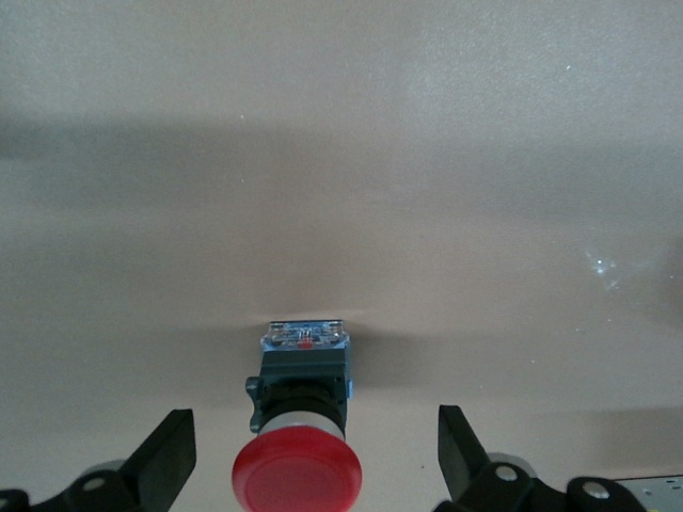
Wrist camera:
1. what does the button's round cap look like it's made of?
plastic, by the look of it
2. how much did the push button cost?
can't tell from the photo
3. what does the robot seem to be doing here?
maybe reaching to grab the push button
4. Nearer to camera: the spot at (x=522, y=437), or the red button at pixel (x=298, y=469)? Return JSON.
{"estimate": "red button at pixel (x=298, y=469)"}
